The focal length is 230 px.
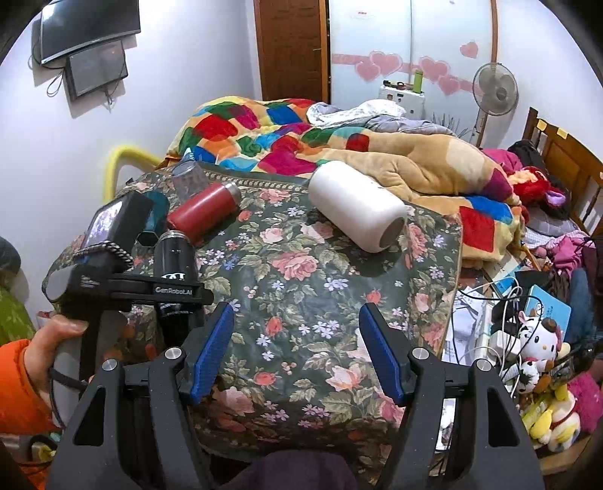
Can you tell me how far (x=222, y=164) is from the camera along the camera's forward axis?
2.171ft

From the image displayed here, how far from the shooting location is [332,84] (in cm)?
169.0

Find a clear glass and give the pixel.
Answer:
[189,179]

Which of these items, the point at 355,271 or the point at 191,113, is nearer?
the point at 355,271

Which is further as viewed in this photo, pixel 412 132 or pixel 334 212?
pixel 412 132

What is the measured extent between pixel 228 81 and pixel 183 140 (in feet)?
5.71

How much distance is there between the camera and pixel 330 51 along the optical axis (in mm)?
1447

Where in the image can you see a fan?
(494,91)

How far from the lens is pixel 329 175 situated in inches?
12.14

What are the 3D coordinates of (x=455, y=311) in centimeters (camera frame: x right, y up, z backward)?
(35.3, -13.5, -40.8)

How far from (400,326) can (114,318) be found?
0.941 feet

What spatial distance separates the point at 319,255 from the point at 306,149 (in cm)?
53.7

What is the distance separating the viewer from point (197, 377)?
6.8 centimetres

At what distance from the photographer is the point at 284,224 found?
36.3 centimetres

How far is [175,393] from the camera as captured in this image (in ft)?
0.18

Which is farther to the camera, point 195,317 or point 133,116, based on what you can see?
point 133,116

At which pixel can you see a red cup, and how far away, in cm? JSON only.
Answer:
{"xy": [204, 213], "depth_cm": 33.3}

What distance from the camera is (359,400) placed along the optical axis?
193 mm

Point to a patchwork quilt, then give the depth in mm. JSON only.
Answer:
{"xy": [286, 140], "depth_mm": 710}

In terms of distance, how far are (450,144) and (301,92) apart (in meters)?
2.42

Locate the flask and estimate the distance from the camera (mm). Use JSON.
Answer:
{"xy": [177, 260], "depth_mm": 248}

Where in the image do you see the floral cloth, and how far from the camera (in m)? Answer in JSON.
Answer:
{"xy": [313, 302], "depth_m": 0.273}

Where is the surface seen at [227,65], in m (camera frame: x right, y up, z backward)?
(-0.682, 1.895, -1.774)
